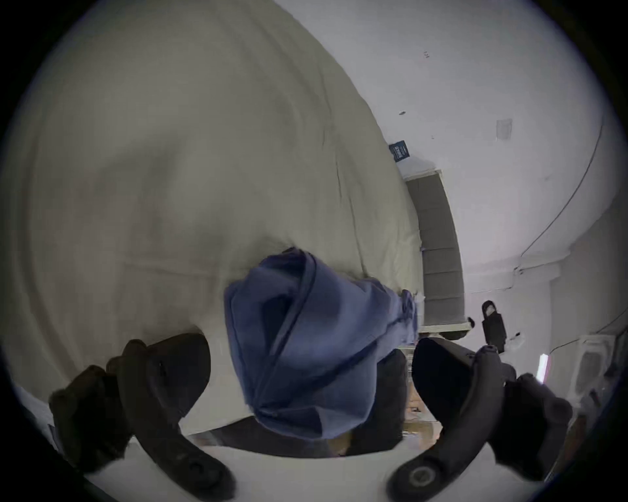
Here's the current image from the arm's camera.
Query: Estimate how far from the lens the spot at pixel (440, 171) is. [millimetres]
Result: 1193 millimetres
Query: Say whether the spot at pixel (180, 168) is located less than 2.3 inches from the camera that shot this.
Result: nope
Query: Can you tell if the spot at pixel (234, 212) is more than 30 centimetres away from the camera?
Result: nope
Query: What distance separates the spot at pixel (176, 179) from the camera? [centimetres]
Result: 8.7 centimetres
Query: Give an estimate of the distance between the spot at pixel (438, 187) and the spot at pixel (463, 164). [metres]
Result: 0.372 metres
